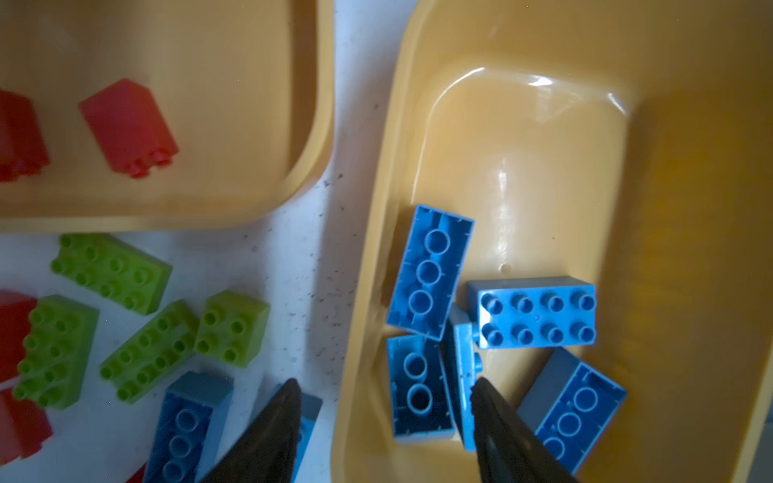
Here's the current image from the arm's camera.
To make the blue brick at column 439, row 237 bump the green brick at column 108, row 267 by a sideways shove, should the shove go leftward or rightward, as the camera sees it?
Leftward
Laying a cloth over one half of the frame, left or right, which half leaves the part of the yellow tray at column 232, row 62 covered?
Left
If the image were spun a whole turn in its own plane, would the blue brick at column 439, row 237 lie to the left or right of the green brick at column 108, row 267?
Right
